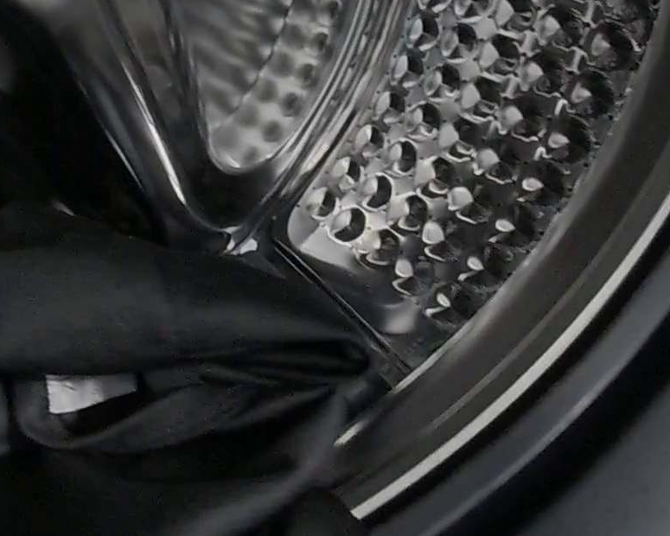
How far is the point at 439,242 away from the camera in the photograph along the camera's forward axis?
0.279 m

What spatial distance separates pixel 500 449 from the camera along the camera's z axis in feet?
0.391

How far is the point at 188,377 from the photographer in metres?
0.088

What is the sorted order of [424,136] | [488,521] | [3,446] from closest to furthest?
1. [3,446]
2. [488,521]
3. [424,136]

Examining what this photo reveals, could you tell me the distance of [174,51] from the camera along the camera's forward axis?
0.732 ft

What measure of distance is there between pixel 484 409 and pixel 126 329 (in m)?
0.099

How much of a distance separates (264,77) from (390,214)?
0.396 ft

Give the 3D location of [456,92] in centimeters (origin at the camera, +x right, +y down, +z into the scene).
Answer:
(7.7, -10.6, 28.1)

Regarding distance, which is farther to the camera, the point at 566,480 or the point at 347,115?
the point at 347,115

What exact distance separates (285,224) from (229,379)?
25.2cm

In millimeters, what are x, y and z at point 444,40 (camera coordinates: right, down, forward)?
(74, -141, 283)

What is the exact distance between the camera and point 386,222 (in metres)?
0.301

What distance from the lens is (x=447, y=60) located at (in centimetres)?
28.3

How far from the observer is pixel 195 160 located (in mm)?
275

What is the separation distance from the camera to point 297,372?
9.1cm

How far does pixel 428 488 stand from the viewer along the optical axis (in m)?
0.117

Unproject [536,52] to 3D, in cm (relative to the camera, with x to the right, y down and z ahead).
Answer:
(11.8, -12.0, 25.1)

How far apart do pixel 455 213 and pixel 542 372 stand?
0.162m

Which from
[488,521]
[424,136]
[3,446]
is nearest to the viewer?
[3,446]

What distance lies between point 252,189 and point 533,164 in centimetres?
18.2

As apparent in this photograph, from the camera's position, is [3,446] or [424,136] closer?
[3,446]

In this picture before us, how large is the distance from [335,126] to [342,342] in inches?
10.28

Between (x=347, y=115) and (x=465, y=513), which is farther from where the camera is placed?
(x=347, y=115)
